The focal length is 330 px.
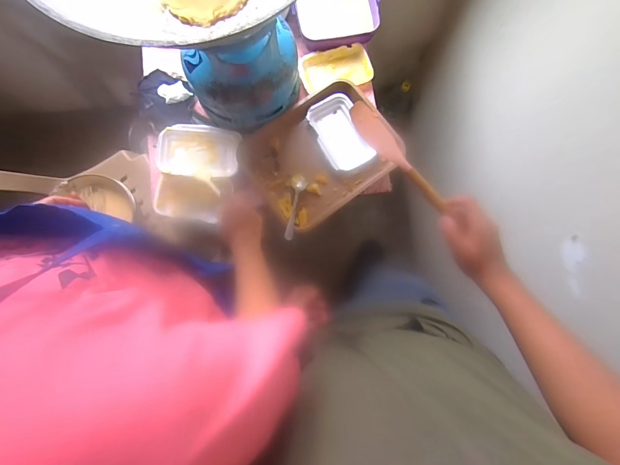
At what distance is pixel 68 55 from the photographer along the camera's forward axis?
1671 mm

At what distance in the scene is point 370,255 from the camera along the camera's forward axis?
156.7cm

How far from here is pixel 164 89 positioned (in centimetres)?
91.4

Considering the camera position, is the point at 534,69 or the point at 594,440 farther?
the point at 534,69

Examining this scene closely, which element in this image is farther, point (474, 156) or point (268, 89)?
point (474, 156)

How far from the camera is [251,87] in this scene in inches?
28.75

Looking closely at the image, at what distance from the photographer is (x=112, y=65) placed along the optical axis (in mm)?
1723

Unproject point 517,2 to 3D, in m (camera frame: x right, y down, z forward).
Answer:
(0.528, -0.585, 0.841)

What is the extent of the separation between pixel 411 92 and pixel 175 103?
0.99 metres

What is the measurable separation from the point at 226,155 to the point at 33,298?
68.8 cm

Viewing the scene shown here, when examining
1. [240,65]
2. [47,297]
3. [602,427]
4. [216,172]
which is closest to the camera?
[47,297]

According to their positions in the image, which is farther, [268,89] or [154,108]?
[154,108]

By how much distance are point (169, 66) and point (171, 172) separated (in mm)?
382

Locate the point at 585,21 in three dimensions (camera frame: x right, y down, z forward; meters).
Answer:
(0.562, -0.431, 0.676)

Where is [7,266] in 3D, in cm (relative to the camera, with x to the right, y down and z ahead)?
(-22.1, 2.5, 24.2)

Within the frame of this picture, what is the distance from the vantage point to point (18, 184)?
109.3 cm

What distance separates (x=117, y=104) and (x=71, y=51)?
29.4 cm

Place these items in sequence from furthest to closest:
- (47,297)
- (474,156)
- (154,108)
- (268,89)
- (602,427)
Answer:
(474,156), (154,108), (268,89), (602,427), (47,297)

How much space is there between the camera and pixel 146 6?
52.3 centimetres

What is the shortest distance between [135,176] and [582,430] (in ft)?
4.47

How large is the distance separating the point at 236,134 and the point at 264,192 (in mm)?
172

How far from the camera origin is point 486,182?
100.1cm

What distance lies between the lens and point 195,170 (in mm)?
835
